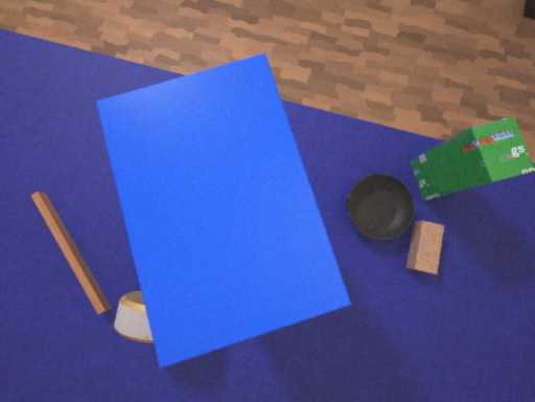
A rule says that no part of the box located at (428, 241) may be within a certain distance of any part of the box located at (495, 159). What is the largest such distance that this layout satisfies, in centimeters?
3.1
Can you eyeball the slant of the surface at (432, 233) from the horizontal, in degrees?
0
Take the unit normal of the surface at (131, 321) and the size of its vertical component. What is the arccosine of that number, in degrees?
17
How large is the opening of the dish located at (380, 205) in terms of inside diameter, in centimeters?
8.4
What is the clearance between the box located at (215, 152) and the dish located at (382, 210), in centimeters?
8.1
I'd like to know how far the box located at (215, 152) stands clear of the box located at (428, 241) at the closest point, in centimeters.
14.4
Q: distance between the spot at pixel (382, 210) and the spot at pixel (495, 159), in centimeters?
13.9
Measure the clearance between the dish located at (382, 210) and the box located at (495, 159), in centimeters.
2.5
